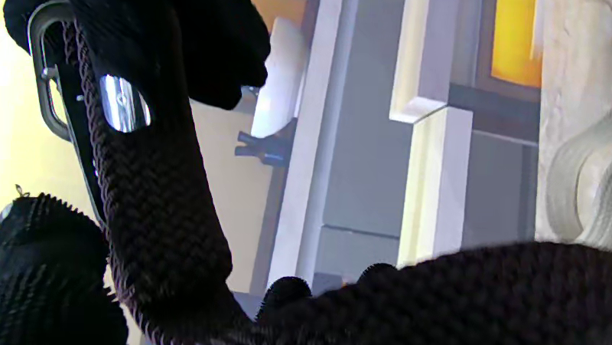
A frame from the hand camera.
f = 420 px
At what distance from the camera does the surface at (106, 67) appear? As far as I can tell, the surface at (106, 67) is 12.3 centimeters from the camera.
Depth reading at the surface at (375, 201)? In this image, the depth of the surface at (375, 201) is roughly 44.5 centimeters.
How far apart, point to point, are the surface at (561, 100) and the surface at (106, 67)? The real-world distance between the surface at (561, 100) and the surface at (106, 67) is approximately 45.7 centimeters.
The surface at (86, 50) or the surface at (513, 228): which one is farther away from the camera? Of the surface at (86, 50) and the surface at (513, 228), the one with the larger depth is the surface at (513, 228).
What depth does the camera see the surface at (428, 50) at? In this image, the depth of the surface at (428, 50) is roughly 50.0 centimeters.
Next, the distance between the surface at (375, 201) and the surface at (513, 228). Measured in 3D, the distance from the surface at (375, 201) to the surface at (513, 228) is 15.9 centimeters.
distance the surface at (73, 176) and the surface at (86, 50) The real-world distance between the surface at (73, 176) and the surface at (86, 50) is approximately 36.4 centimeters.
